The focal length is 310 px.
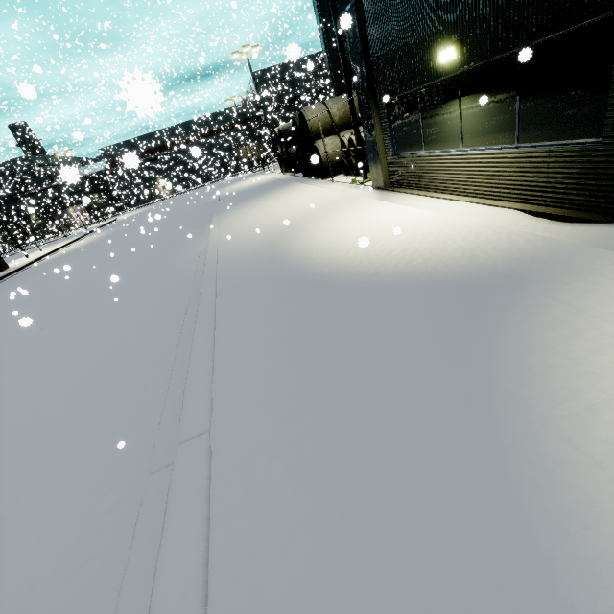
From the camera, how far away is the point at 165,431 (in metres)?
3.51

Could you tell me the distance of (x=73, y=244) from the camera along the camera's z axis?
1193 inches

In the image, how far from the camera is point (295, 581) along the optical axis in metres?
1.81

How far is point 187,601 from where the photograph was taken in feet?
6.05

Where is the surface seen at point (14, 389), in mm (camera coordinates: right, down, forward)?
(-5464, 1552, 5742)

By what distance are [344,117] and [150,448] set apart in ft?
60.5

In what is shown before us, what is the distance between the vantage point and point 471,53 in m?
5.85

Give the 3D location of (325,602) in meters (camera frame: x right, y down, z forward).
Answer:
(0.10, 1.62, 1.69)

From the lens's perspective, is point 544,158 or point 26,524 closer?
point 26,524

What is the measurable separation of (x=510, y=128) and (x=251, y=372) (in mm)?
6497

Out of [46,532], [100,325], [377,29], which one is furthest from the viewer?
[377,29]

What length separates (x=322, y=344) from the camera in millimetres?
3709

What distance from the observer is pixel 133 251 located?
15625mm

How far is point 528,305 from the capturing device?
3260 millimetres

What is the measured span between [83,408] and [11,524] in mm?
1623

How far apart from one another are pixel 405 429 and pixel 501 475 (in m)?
0.67

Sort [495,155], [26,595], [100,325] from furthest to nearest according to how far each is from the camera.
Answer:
[100,325]
[495,155]
[26,595]

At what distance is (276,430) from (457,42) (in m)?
7.66

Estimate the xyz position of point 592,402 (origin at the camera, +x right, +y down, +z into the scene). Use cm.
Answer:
(205, 69, 220)

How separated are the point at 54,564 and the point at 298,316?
3.45 metres

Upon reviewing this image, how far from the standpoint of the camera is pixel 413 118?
838 centimetres

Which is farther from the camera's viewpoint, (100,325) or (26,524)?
(100,325)

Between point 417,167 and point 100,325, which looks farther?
point 417,167
